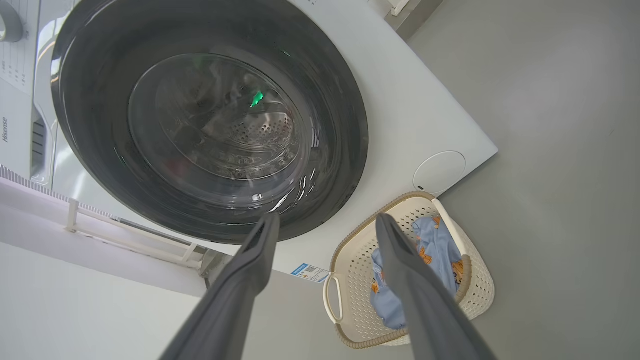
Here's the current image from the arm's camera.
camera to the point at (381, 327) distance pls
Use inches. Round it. It's 20 inches away.
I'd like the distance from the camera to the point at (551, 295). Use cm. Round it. The depth is 34 centimetres.
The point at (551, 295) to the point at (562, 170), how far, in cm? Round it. About 20 centimetres, straight-line.
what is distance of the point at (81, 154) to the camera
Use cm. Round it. 38 centimetres or so.
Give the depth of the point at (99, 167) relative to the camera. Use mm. Roughly 405 millimetres from the viewpoint.
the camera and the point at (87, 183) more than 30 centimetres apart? Yes
